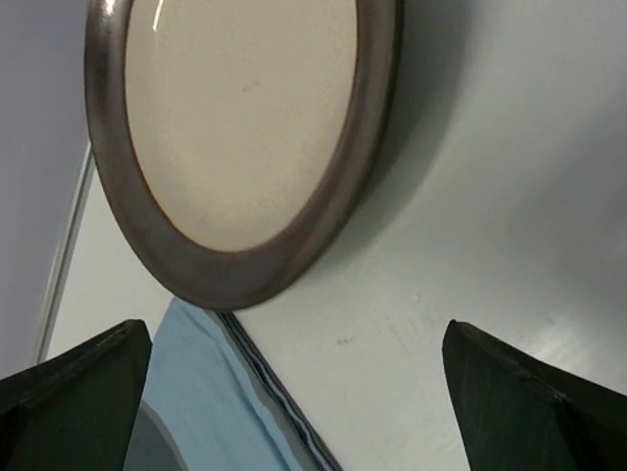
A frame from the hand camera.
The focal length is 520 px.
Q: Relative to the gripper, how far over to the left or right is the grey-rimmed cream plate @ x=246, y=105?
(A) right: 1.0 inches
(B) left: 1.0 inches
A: (B)
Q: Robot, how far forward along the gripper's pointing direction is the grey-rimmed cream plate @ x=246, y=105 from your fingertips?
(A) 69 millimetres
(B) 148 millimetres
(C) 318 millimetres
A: (B)
